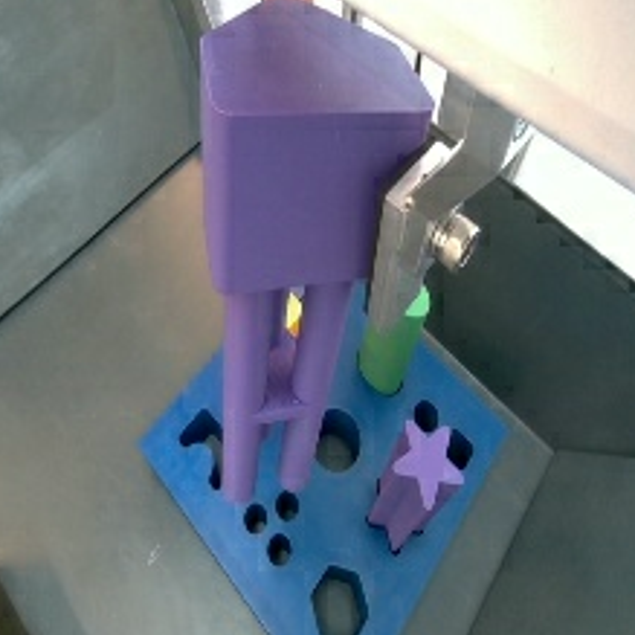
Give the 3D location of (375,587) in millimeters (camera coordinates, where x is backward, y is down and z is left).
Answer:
(-348, 155, -44)

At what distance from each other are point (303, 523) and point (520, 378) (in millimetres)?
237

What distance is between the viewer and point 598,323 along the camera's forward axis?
14.75 inches

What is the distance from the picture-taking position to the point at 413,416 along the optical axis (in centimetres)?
40.7

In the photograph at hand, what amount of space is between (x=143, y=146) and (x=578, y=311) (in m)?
0.486

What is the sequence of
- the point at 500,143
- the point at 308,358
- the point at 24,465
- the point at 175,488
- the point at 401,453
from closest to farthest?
the point at 500,143 → the point at 308,358 → the point at 401,453 → the point at 175,488 → the point at 24,465

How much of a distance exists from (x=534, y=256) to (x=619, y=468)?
6.17 inches

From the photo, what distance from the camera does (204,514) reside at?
361 millimetres

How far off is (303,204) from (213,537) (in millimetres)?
294

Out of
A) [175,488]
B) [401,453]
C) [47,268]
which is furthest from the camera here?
[47,268]

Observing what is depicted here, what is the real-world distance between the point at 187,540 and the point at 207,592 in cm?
3.9

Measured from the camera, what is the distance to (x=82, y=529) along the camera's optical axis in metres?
0.397

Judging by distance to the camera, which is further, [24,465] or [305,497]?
[24,465]

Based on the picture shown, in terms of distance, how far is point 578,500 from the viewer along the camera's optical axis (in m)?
0.404

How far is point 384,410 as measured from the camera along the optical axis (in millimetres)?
407

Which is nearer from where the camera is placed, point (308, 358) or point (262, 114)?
point (262, 114)

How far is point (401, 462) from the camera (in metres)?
0.285

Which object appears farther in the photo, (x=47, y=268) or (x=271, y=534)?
(x=47, y=268)

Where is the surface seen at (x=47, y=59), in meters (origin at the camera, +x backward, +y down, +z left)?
(-0.484, -0.216, 0.300)

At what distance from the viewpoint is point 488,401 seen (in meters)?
0.471

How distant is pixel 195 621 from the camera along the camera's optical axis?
1.230 ft

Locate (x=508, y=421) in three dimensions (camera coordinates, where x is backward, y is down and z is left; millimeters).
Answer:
(-464, 79, -192)

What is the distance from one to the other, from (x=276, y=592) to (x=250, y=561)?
27mm
